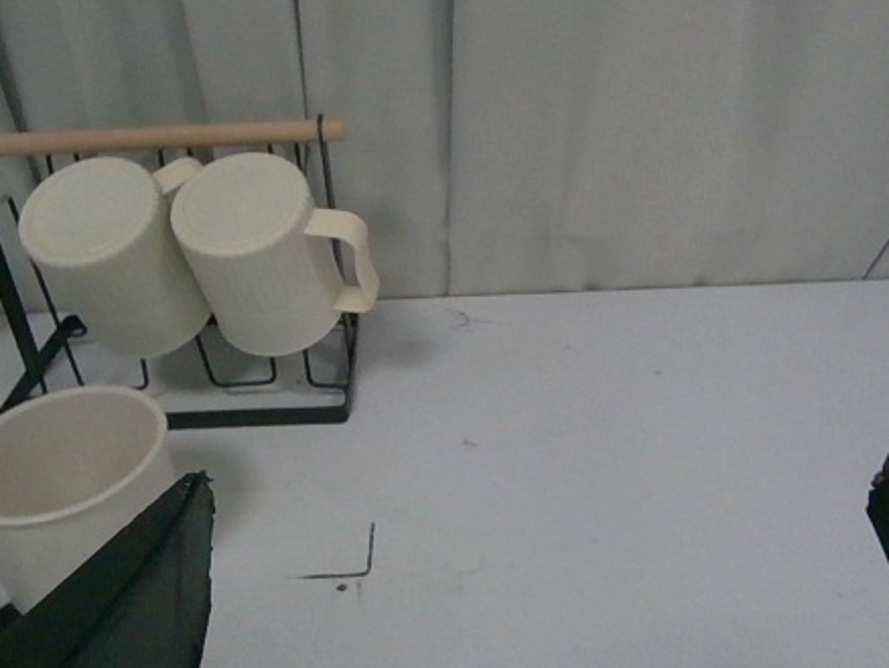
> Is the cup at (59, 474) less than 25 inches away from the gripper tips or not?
yes
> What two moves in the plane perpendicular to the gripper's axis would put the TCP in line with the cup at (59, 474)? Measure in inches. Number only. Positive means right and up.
[-8.2, -8.6]
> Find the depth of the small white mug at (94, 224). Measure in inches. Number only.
16.7
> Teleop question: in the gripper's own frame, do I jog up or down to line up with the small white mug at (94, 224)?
down
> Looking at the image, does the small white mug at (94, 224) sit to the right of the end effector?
no
